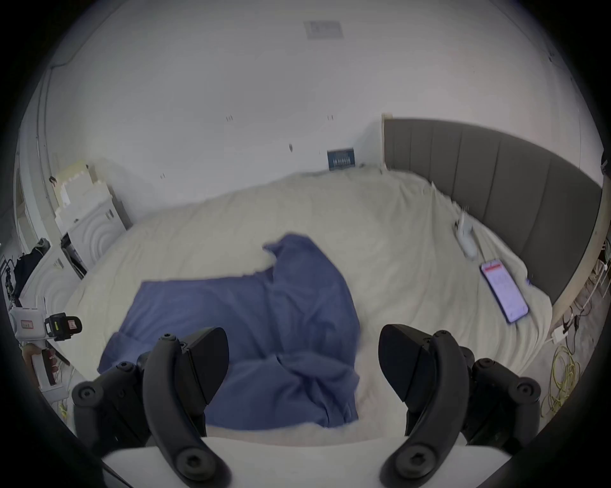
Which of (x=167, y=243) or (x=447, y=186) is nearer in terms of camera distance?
(x=447, y=186)

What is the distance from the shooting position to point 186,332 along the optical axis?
0.978 ft

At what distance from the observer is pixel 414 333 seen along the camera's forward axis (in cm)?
7.6

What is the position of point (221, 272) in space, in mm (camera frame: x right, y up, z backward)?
(-222, -74, -436)

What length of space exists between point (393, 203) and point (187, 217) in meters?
0.973

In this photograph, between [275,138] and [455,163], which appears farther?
[275,138]

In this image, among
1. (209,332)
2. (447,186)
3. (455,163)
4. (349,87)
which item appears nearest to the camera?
(209,332)

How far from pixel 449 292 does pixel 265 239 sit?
48.3 cm

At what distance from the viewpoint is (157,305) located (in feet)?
1.178

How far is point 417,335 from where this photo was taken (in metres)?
0.072

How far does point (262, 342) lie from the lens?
0.906ft

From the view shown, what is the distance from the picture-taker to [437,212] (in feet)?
1.505

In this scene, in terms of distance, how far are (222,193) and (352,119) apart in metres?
0.988

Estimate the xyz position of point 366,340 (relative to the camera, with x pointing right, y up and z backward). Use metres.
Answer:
(0.099, -0.156, -0.257)

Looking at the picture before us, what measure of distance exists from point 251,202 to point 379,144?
2.977ft

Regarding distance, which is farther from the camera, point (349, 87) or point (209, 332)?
point (349, 87)

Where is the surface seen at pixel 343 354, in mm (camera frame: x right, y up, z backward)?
(55, -159, -228)

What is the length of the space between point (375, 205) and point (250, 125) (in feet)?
2.930

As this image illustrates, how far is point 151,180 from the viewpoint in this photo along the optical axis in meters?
0.999

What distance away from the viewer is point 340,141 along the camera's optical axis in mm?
1012

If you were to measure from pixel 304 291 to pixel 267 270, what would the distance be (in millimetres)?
124

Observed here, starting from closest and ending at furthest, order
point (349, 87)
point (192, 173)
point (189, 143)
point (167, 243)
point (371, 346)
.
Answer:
point (371, 346) < point (167, 243) < point (349, 87) < point (189, 143) < point (192, 173)

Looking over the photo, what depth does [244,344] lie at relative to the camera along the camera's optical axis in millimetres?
275
